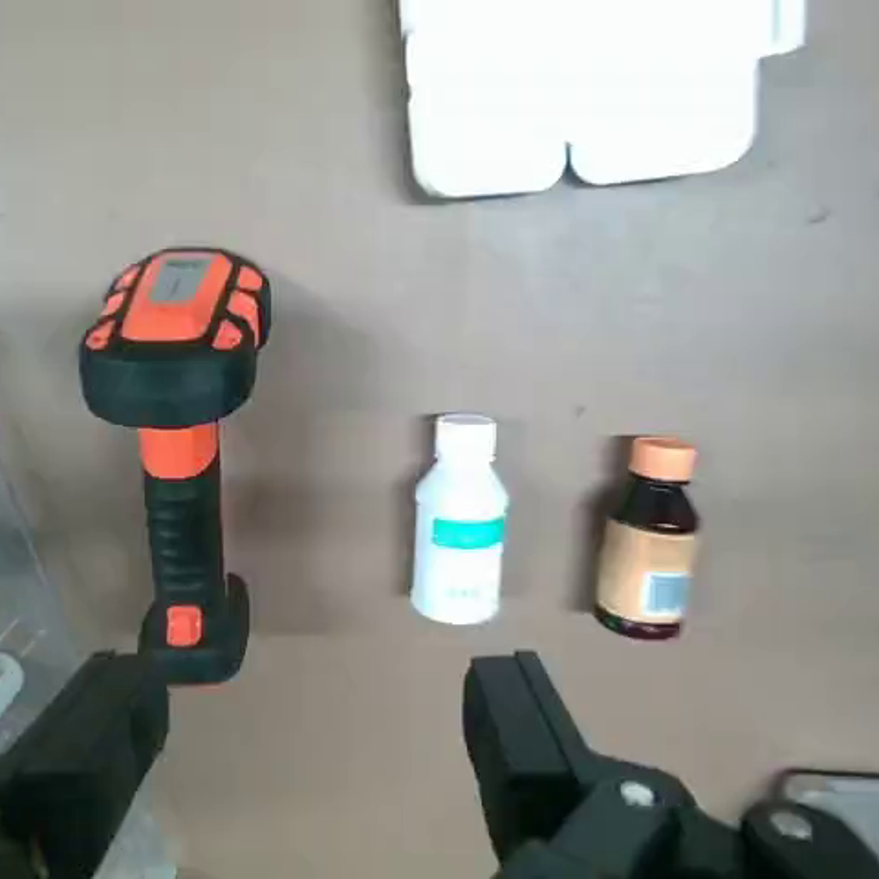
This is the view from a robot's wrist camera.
Question: Suppose someone at the camera is told the brown bottle located at column 652, row 531 is leftward of the orange-and-black barcode scanner. Were they told the truth?
Answer: No

Question: If each object's y is its pixel distance from the top edge of the image, which is farther from zero, the brown bottle located at column 652, row 531 or the orange-and-black barcode scanner?
Answer: The brown bottle

Question: Turn the picture upside down. Is the orange-and-black barcode scanner now to the right or left of the white bottle located at column 460, row 495?
Answer: Right

Question: When handing tools across in bottom-to-top image order, which of the orange-and-black barcode scanner or the brown bottle located at column 652, row 531 passes over first?
Answer: The brown bottle

Question: If a laser pointer held at the white bottle located at column 460, row 495 put its dot on the brown bottle located at column 652, row 531, in which direction across the image was it shining, left or right?
Answer: Right

